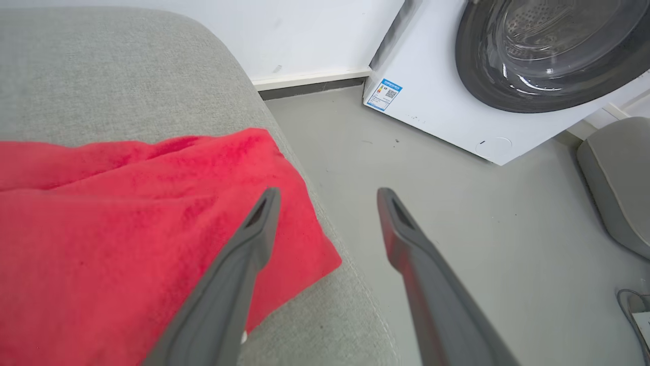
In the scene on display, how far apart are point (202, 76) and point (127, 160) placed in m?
0.13

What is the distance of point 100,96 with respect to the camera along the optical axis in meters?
0.19

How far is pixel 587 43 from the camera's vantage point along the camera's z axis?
50.9cm

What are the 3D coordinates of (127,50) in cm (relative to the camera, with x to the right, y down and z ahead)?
(-18.8, -12.4, 22.9)

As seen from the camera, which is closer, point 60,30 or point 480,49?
point 60,30

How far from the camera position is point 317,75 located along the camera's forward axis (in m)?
0.74

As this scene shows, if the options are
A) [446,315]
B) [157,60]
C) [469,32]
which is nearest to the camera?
[446,315]

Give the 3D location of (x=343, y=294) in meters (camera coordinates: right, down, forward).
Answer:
(0.014, 0.083, 0.182)

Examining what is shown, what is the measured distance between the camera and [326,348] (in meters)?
0.16

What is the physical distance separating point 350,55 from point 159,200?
73.2cm

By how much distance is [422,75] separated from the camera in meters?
0.73

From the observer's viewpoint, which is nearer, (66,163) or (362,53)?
(66,163)

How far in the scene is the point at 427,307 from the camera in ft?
0.21

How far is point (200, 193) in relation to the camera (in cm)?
16.7

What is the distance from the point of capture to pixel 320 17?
1.909 ft

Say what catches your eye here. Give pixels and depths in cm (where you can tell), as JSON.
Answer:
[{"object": "floor", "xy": [432, 214]}, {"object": "washing machine", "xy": [437, 112], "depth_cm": 78.0}]

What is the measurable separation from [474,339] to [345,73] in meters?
0.83

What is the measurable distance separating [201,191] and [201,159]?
25 mm
